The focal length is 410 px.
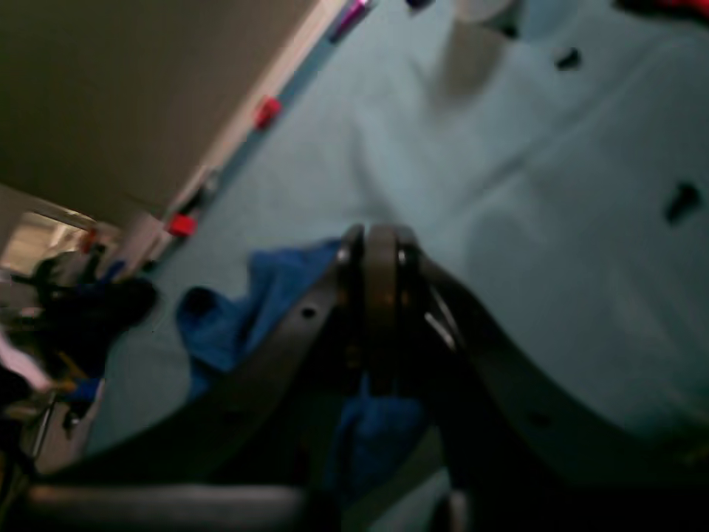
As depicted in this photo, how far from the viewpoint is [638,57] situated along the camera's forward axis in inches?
8.47

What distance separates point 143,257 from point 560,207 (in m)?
0.809

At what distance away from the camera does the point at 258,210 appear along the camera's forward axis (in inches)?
20.37

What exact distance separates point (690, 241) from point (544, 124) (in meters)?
0.115

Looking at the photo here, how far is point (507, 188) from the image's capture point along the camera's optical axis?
25.2 cm

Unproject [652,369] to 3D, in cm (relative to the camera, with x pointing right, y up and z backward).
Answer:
(12.8, -4.4, -16.2)

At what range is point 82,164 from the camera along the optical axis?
80.2 cm

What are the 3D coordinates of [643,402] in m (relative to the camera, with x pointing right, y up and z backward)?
(0.122, -0.058, -0.160)

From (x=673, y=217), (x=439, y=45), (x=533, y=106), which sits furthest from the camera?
(x=439, y=45)

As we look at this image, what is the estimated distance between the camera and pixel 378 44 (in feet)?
1.467

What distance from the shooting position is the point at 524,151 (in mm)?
252

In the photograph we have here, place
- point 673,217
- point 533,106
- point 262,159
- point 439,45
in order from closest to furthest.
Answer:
point 673,217 → point 533,106 → point 439,45 → point 262,159

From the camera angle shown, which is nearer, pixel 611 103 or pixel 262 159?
pixel 611 103

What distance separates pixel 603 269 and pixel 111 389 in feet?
2.531

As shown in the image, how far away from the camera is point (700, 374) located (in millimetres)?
149

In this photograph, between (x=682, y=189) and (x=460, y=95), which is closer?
(x=682, y=189)

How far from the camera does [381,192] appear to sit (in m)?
0.346

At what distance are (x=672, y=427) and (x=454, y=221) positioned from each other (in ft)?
0.548

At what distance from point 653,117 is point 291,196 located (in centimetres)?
35.0

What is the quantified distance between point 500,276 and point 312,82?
1.381 feet

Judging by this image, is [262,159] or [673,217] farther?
[262,159]

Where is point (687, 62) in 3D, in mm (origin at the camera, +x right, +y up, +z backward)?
(173, 106, -194)

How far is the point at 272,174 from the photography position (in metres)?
0.526
